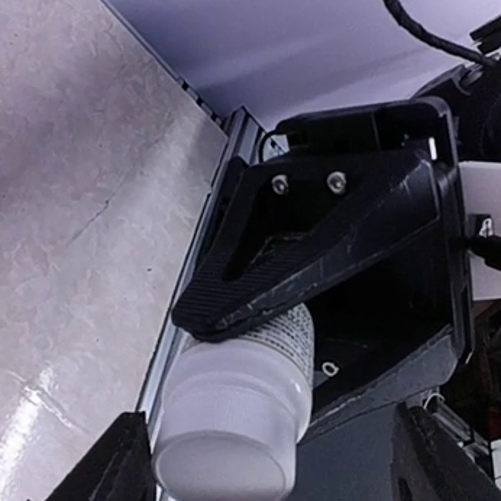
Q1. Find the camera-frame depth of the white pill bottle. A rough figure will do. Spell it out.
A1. three inches

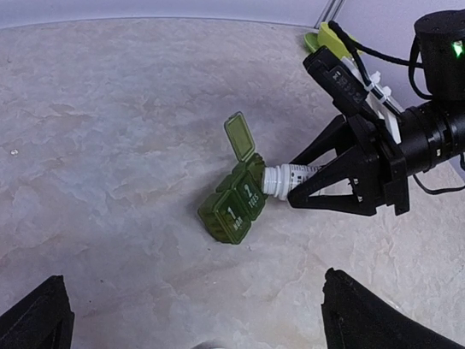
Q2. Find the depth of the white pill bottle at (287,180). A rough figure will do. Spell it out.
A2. ten inches

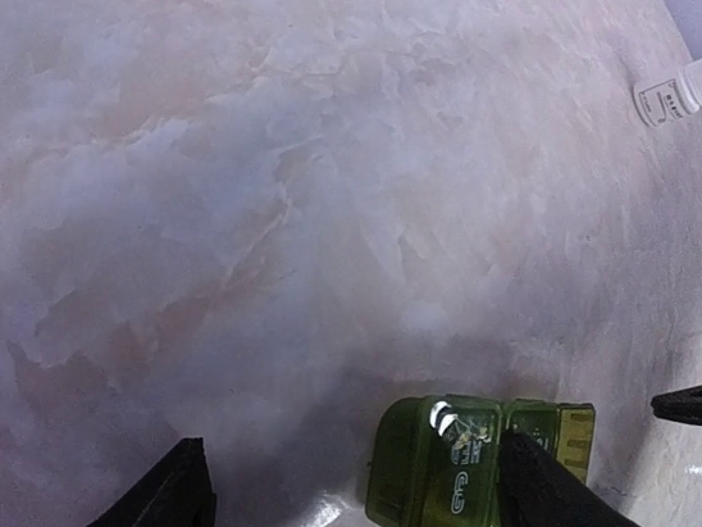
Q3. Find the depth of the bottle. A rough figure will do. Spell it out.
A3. nine inches

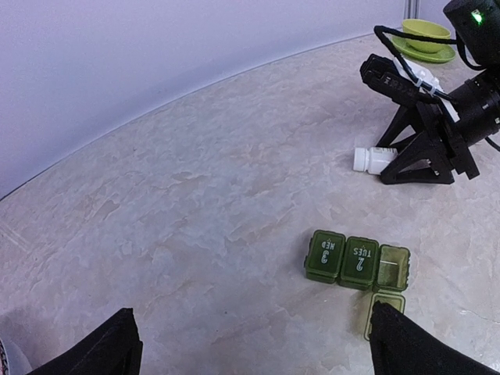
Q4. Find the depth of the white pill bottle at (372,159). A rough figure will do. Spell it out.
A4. eleven inches

